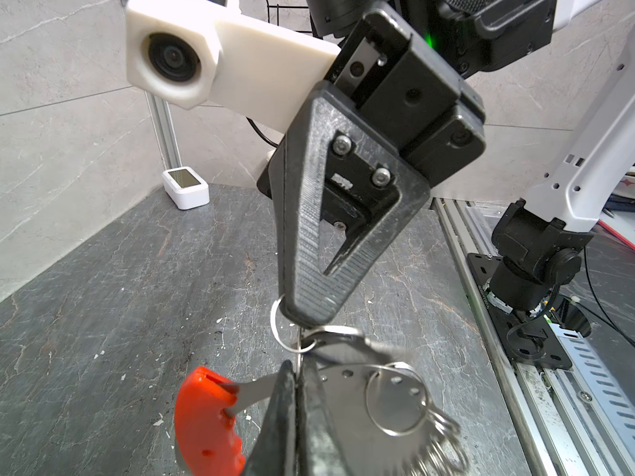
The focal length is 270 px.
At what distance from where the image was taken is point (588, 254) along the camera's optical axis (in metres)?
0.546

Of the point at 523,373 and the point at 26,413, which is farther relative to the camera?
the point at 523,373

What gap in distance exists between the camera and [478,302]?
0.440 m

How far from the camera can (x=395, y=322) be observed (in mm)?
399

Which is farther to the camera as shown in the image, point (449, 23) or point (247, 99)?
point (449, 23)

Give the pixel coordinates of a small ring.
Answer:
[274, 327]

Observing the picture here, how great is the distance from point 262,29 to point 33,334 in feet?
1.575

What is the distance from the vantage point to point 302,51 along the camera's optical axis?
11.3 cm

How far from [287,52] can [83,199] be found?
60.6cm

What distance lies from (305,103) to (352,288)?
0.070 m

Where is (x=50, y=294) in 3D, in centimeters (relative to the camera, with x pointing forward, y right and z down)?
(39.2, -42.0, 8.3)

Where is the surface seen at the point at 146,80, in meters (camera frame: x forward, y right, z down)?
(0.100, -0.069, -0.059)

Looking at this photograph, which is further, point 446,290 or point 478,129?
point 446,290

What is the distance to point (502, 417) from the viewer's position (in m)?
0.314

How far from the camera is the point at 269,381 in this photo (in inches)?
5.21

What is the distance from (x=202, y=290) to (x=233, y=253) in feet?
0.304

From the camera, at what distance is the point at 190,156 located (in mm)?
744

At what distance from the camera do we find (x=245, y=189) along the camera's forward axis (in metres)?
0.696
